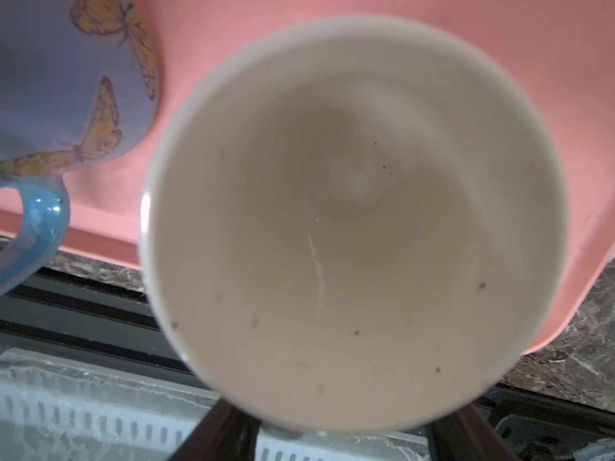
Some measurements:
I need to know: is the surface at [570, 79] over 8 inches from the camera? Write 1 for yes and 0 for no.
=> 0
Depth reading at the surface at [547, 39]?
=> roughly 4.5 inches
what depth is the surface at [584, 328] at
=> roughly 6.6 inches
